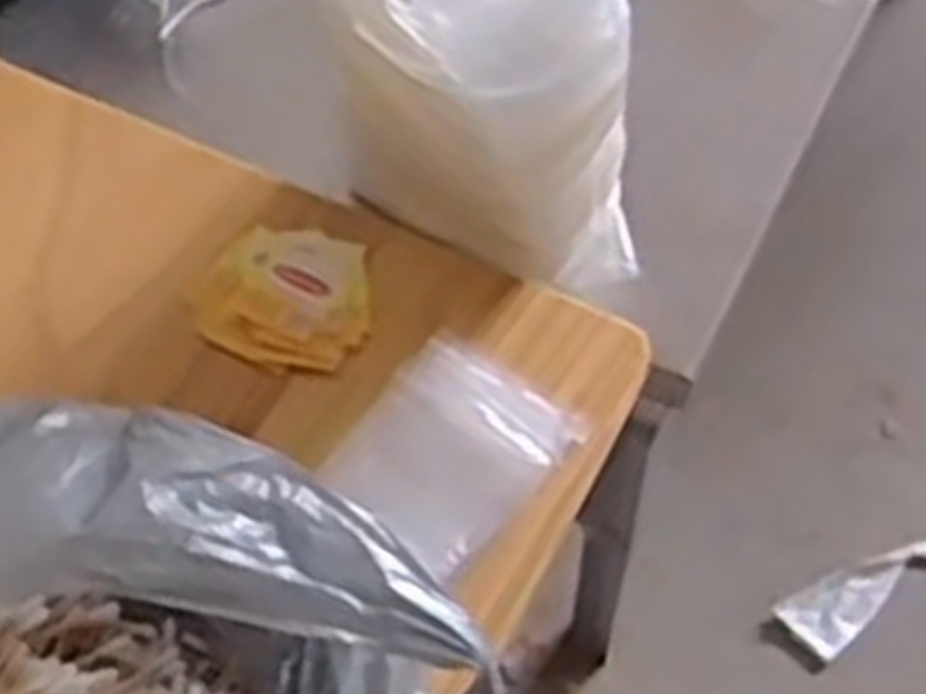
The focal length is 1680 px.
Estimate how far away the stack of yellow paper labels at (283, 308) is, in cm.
75.8
